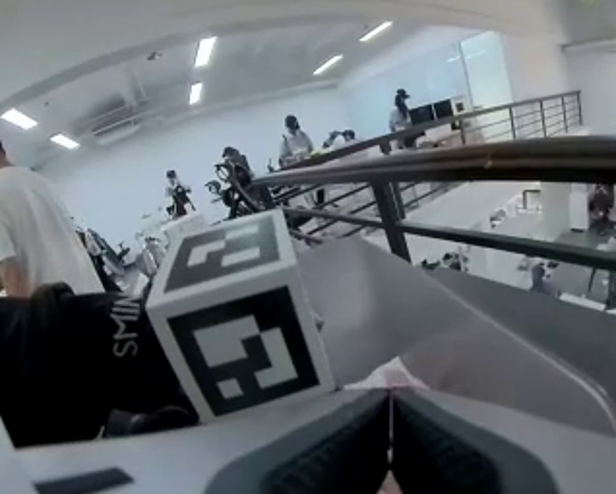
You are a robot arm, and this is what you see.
Find the distance between the spot at pixel column 584, row 72 and the camera. Tell me briefly. The z-distance from the camera to the spot at pixel column 584, row 72 is 3.81 m.
Find the distance between the spot at pixel column 467, row 175 and the camera. Tell me briefly. The z-distance from the camera to the spot at pixel column 467, row 175 is 0.58 m.
Find the distance between the spot at pixel column 339, row 16 and the camera. Tell me briefly. The z-distance from the camera to the spot at pixel column 339, row 16 is 2.16 m.
